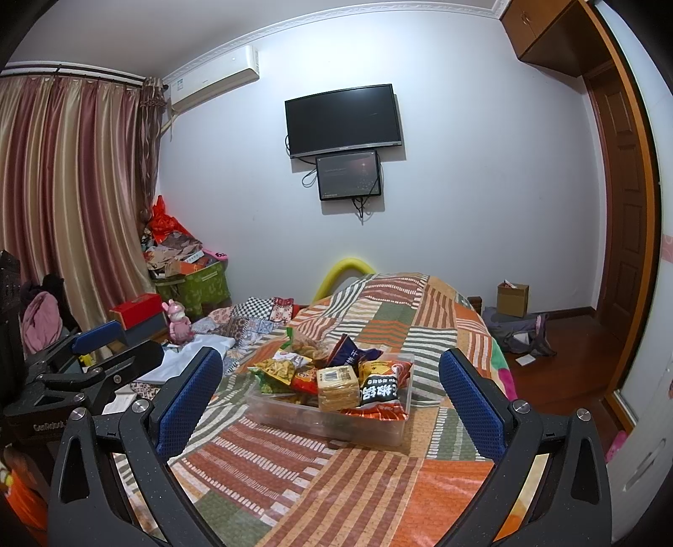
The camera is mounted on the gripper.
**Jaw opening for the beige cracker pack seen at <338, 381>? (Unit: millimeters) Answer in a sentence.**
The real-world width of the beige cracker pack seen at <338, 381> is close to 54 mm.

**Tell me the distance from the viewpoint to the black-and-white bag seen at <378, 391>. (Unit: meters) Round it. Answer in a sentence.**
The black-and-white bag seen at <378, 391> appears at a camera distance of 0.31 m.

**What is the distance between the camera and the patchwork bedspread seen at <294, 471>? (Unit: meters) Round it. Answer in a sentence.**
The z-distance from the camera to the patchwork bedspread seen at <294, 471> is 0.28 m.

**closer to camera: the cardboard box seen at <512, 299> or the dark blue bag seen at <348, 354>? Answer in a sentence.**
Of the cardboard box seen at <512, 299> and the dark blue bag seen at <348, 354>, the shallower in depth is the dark blue bag.

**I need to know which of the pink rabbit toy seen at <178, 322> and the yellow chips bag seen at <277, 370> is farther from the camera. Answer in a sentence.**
Looking at the pink rabbit toy seen at <178, 322> and the yellow chips bag seen at <277, 370>, the one further back is the pink rabbit toy.

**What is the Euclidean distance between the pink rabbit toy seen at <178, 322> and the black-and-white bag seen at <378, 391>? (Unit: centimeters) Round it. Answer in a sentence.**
The pink rabbit toy seen at <178, 322> and the black-and-white bag seen at <378, 391> are 111 cm apart.

